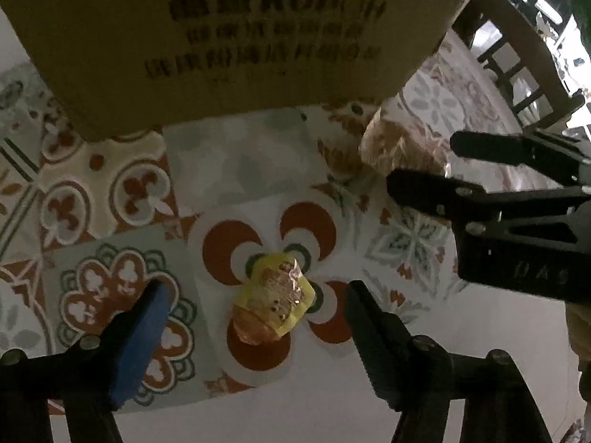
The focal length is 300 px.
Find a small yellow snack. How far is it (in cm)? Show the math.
Position in the image: (272, 304)
Opposite edges: (241, 341), (298, 262)
Span in the image = sqrt((298 - 241)**2 + (341 - 262)**2) = 97 px
Real span ~ 4.7 cm
Distance = focal length * real span / span in the image = 300 * 4.7 / 97 = 14.5 cm
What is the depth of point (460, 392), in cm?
5.4
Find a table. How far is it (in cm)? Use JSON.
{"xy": [308, 434], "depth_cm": 12.6}
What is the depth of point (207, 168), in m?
0.171
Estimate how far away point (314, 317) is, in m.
0.149
